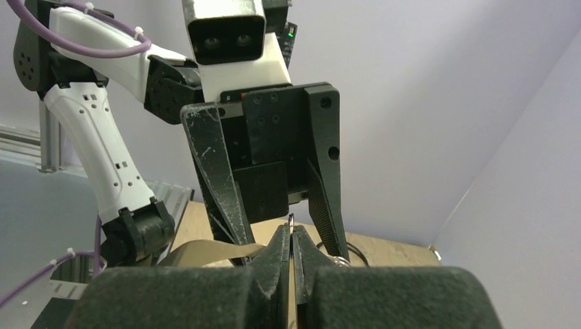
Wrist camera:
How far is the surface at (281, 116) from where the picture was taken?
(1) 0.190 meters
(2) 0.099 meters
1

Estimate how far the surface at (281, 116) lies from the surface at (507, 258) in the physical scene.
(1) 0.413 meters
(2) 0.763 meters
2

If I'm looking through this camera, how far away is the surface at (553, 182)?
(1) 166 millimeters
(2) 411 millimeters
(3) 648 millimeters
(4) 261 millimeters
3

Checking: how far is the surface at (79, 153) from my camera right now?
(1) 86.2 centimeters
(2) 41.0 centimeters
2

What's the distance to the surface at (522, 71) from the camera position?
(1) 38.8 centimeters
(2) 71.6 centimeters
2

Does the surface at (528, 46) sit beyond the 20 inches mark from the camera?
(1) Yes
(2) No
1

